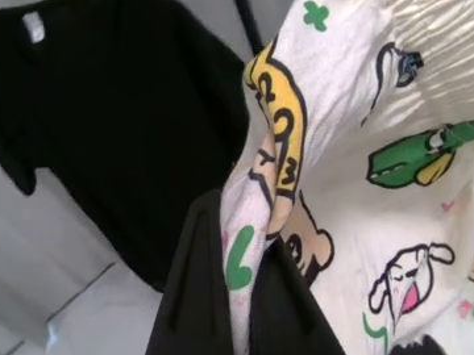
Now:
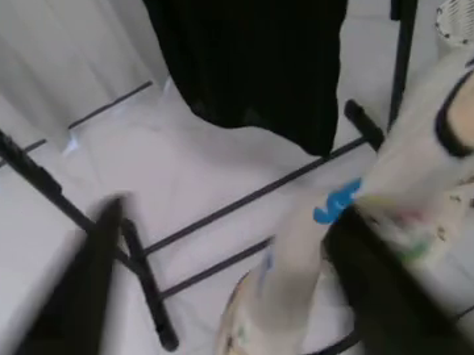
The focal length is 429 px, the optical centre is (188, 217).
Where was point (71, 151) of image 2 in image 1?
[52, 345]
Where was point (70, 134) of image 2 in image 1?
[48, 329]
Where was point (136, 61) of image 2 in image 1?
[97, 248]
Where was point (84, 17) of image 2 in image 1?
[44, 224]
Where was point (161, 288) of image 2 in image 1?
out of view
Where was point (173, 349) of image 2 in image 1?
out of view
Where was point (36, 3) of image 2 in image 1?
out of view
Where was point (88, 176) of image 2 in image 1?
out of view
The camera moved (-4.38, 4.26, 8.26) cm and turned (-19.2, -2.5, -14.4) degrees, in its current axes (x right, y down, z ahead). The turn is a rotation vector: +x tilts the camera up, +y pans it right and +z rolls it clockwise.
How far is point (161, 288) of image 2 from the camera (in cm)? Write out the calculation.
Same point in image 1: out of view, so can't triangulate
Depth by eye ≈ 113.9 cm
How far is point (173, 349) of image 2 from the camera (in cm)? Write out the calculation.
Same point in image 1: out of view, so can't triangulate
Depth by eye ≈ 104.5 cm
